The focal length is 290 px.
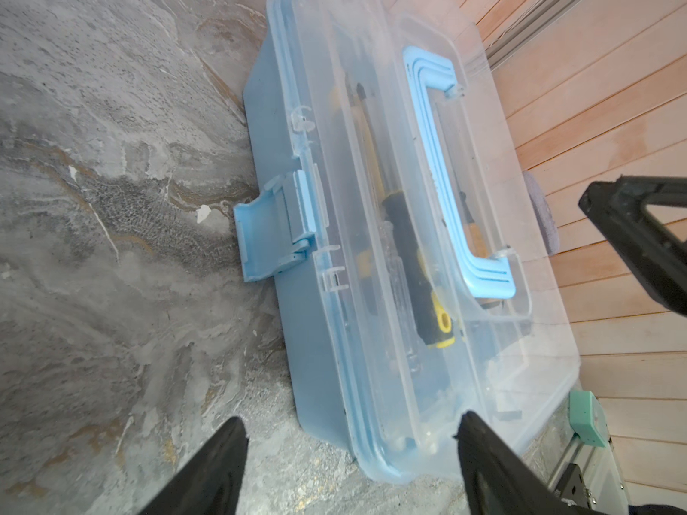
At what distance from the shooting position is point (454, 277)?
12.0cm

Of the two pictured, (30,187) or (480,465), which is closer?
(480,465)

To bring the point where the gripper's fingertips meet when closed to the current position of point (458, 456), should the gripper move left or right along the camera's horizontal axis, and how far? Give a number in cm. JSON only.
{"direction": "right", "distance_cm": 3.5}

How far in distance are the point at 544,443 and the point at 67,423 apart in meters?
0.522

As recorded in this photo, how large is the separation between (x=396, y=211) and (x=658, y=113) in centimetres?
67.8

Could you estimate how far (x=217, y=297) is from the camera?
18.2 cm

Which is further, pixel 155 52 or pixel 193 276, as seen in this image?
pixel 155 52

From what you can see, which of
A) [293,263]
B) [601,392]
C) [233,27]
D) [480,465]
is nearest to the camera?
[480,465]

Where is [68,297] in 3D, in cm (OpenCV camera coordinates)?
(-13.2, 1.8, 14.2)

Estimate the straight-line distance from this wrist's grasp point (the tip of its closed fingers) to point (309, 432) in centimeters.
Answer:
10.3

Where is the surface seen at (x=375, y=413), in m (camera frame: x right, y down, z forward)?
(0.014, 0.062, 0.120)

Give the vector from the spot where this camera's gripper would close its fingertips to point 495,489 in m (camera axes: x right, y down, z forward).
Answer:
(0.035, -0.001, -0.025)

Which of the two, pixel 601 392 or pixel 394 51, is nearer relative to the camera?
pixel 394 51

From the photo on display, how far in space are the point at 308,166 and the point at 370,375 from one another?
0.097 m

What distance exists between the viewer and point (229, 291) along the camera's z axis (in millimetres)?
187

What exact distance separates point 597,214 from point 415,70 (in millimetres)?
127

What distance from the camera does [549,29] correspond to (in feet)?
1.990

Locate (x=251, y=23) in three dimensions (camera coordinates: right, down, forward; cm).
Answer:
(-7.9, -18.9, 25.8)

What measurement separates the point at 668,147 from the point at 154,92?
0.747 meters

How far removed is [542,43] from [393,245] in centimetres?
76.3

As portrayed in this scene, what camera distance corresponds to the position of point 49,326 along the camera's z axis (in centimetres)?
13.5

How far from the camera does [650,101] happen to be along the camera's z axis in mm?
501

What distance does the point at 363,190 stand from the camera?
0.126 m

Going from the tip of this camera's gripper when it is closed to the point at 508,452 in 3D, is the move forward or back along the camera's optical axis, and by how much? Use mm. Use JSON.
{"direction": "back", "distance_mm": 22}

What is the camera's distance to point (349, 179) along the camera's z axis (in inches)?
5.23

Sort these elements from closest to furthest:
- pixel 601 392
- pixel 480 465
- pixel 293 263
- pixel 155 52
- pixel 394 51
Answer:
pixel 480 465 < pixel 394 51 < pixel 293 263 < pixel 155 52 < pixel 601 392

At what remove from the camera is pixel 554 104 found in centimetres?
60.6
